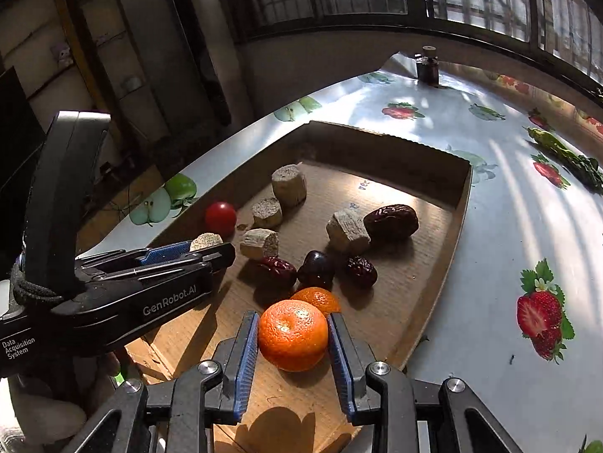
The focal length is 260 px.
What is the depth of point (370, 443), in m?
0.115
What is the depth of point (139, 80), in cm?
127.0
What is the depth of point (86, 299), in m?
0.077
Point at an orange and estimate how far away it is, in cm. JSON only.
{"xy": [293, 334], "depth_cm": 10.4}
